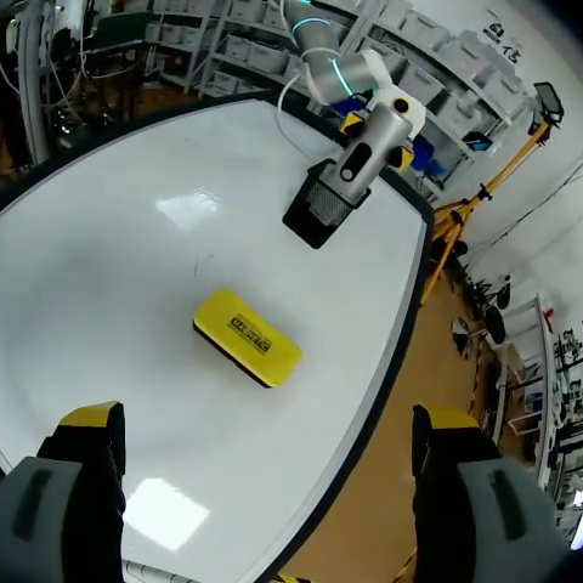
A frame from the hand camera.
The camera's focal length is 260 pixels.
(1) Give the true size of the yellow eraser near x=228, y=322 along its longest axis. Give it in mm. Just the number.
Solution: 108
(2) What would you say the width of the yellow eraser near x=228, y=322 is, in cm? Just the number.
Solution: 5.0
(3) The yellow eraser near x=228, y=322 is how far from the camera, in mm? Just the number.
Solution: 245
